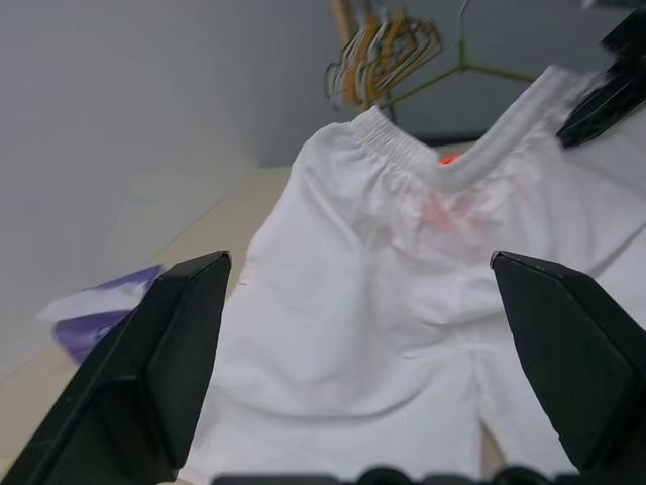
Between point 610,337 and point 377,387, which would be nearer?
point 610,337

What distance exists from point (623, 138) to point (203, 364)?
0.290 m

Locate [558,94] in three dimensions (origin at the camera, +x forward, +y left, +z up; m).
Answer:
(0.256, -0.154, 0.097)

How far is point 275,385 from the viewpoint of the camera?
1.049 ft

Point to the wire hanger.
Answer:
(462,66)

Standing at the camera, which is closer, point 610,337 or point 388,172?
point 610,337

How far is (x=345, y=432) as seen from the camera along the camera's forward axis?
0.943ft

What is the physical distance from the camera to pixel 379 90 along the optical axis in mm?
654

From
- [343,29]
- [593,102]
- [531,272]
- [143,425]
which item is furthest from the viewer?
[343,29]

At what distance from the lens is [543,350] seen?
83 millimetres

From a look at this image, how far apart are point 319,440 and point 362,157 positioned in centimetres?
20.7

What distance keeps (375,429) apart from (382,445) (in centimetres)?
1.2

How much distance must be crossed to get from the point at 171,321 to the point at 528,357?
7.7 centimetres

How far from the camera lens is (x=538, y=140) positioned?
0.266 metres

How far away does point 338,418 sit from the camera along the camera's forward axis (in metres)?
0.295

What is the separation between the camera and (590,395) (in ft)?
0.223

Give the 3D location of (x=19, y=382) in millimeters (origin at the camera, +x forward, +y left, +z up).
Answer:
(483, 372, -171)

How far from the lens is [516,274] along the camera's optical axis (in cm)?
9.3
